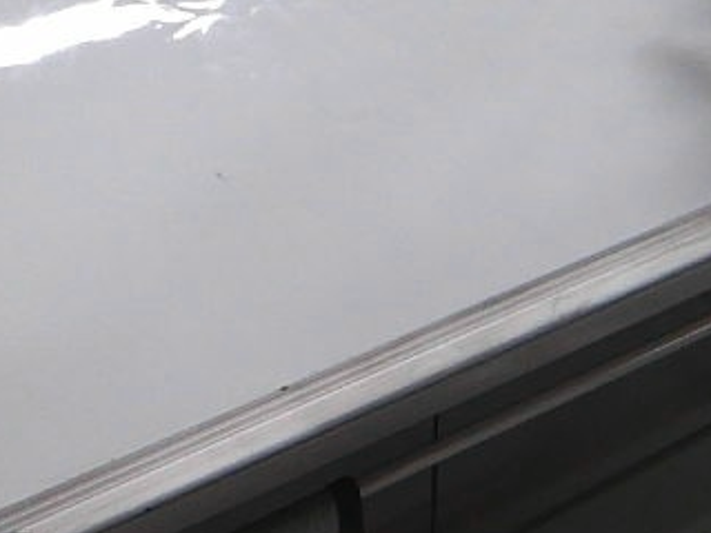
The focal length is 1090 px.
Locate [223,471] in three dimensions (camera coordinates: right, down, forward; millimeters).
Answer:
(-43, 67, 354)

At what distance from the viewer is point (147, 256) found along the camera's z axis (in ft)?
1.115

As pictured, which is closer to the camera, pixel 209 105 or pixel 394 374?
pixel 209 105

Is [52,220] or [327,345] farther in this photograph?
[327,345]

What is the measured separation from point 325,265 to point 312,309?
0.61 inches

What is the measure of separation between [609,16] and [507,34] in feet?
0.136

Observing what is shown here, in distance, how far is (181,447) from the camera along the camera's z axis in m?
0.352

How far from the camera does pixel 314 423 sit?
0.364 meters

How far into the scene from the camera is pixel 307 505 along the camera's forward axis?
0.461 metres

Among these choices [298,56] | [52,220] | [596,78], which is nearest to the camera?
[52,220]

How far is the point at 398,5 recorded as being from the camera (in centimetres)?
36.4

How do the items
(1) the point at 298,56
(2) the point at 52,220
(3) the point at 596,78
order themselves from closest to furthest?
(2) the point at 52,220 → (1) the point at 298,56 → (3) the point at 596,78

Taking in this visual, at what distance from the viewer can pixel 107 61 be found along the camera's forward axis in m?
0.327

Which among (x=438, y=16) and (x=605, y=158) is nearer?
(x=438, y=16)

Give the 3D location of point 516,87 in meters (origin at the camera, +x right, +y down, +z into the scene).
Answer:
(0.056, -0.062, 0.384)

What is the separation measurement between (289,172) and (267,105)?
0.88 inches

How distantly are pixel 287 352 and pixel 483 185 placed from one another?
90mm

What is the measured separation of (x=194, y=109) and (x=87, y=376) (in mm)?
89

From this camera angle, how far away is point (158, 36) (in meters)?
0.333

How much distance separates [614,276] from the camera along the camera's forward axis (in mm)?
405

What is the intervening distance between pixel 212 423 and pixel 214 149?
0.089 meters

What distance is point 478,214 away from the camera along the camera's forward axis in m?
0.385

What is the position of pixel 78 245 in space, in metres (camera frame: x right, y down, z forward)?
(-0.084, -0.006, 0.330)
